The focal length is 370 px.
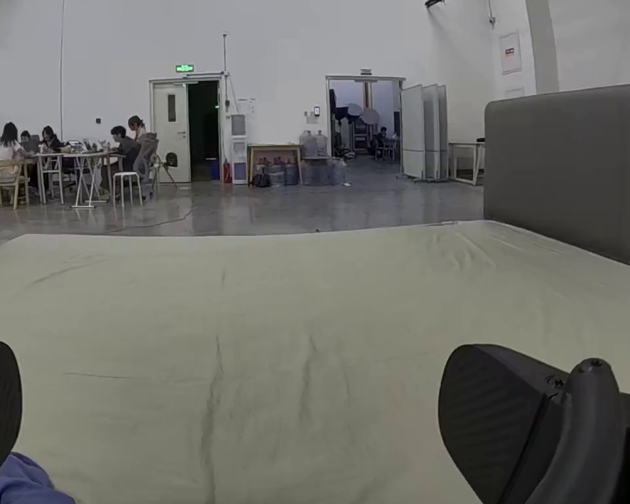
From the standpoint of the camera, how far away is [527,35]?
6.35 metres

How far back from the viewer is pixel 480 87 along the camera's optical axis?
773.1cm

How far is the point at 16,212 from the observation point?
381.4cm

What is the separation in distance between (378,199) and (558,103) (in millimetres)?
4387

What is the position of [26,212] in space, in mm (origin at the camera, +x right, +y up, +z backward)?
(-3700, 340, -3833)

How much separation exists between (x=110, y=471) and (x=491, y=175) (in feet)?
5.36

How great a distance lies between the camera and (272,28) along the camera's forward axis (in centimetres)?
644.0

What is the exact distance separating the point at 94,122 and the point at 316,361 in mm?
7573

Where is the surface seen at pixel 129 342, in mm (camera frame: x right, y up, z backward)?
(-325, -179, -616)

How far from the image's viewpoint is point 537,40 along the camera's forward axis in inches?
248.80

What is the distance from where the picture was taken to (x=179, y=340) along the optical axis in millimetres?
647

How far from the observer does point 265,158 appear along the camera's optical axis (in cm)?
670.3

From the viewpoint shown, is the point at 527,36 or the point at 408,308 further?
the point at 527,36

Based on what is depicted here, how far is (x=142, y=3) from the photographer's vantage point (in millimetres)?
5669

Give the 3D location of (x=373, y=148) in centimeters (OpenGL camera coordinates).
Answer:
(142.4, 236.2, -854.0)

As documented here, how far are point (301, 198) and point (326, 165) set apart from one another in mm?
1465

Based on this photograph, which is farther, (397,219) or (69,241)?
(397,219)

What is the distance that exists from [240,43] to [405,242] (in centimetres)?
672.5

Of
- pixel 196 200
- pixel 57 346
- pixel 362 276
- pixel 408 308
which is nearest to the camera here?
pixel 57 346

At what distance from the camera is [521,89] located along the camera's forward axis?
7.04 meters

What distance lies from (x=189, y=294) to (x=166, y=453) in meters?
0.50

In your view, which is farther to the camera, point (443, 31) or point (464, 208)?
point (443, 31)

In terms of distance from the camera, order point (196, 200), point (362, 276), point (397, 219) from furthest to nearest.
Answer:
1. point (196, 200)
2. point (397, 219)
3. point (362, 276)
